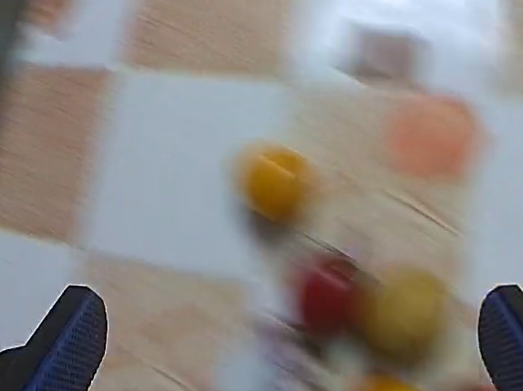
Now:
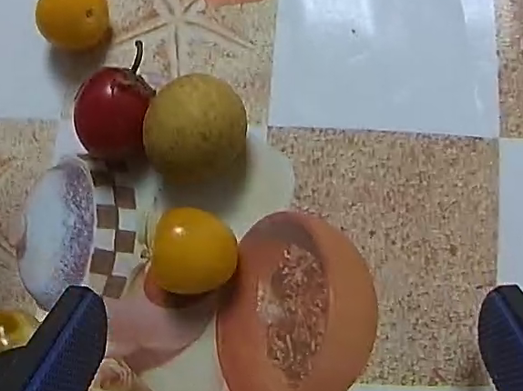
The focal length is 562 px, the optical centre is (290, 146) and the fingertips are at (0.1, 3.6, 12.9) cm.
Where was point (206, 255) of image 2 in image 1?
out of view
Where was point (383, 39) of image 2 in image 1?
out of view
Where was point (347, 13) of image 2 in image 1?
out of view
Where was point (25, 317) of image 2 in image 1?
out of view
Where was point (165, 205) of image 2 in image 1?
[374, 379]
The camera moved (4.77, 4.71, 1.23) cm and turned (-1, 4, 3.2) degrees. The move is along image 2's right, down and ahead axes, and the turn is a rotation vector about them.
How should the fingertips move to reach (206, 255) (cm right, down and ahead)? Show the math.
Match in image 1: out of view, so can't triangulate
Estimated depth ~ 13.0 cm
Right of the camera = (x - centre x) * depth / focal length = (206 - 290) * 13.0 / 562 = -1.9 cm
Down from the camera = (y - centre y) * depth / focal length = (255 - 146) * 13.0 / 562 = 2.5 cm
From the fingertips = (right, down, depth) - fingertips = (-1.9, 2.5, 13.0) - (0.1, 3.6, 12.9) = (-2.0, -1.1, 0.1) cm
If I closed now, would that point be between the fingertips? maybe
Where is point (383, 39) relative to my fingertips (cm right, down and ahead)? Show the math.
Match in image 1: out of view, so can't triangulate
Estimated depth ~ 15.4 cm
Right of the camera = (x - centre x) * depth / focal length = (383 - 290) * 15.4 / 562 = 2.5 cm
Down from the camera = (y - centre y) * depth / focal length = (39 - 146) * 15.4 / 562 = -2.9 cm
From the fingertips = (right, down, depth) - fingertips = (2.5, -2.9, 15.4) - (0.1, 3.6, 12.9) = (2.4, -6.5, 2.5) cm
If I closed now, would that point be between the fingertips? no
